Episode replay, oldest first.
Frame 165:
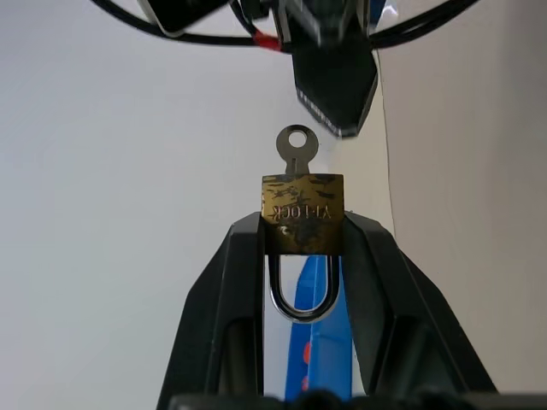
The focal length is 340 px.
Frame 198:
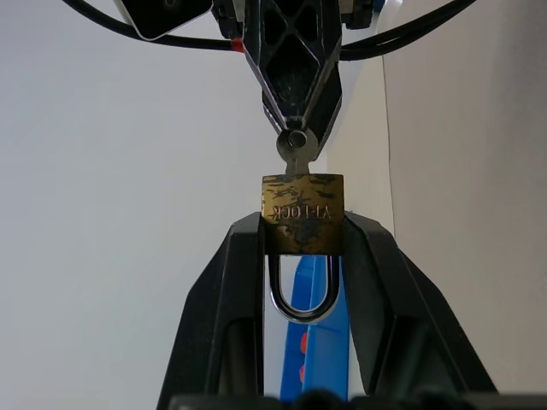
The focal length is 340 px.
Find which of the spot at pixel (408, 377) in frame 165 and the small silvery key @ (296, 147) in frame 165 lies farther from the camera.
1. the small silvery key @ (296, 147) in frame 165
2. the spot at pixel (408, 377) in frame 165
1
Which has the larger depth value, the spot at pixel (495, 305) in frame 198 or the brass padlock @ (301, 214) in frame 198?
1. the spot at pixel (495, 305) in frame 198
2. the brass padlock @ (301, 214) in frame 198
1
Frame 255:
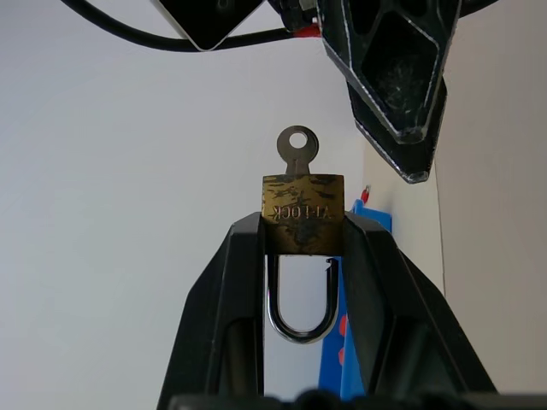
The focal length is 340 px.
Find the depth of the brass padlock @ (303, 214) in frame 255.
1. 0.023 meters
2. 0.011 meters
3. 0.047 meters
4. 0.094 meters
4
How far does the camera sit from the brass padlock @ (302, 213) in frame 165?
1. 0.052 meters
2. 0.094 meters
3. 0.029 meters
2
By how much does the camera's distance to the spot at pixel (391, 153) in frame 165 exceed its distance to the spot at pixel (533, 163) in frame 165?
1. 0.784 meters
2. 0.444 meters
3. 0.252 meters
3
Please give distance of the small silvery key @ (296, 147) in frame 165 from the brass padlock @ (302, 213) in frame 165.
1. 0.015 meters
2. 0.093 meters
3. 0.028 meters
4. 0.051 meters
3
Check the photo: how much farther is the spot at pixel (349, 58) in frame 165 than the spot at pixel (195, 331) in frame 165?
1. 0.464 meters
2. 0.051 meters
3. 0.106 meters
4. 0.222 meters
2
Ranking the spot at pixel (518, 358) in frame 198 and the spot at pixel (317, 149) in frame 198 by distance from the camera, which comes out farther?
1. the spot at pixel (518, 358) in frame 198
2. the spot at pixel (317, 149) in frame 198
1
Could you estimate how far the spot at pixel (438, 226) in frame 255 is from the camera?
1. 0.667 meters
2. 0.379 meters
2
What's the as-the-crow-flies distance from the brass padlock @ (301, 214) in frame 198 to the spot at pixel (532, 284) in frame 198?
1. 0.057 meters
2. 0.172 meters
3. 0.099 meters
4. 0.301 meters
2
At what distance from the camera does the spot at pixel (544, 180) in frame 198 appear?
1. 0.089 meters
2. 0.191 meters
2
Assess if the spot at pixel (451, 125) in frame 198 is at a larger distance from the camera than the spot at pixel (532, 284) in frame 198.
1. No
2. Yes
2
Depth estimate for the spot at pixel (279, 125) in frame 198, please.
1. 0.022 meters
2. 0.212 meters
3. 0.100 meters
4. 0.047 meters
3
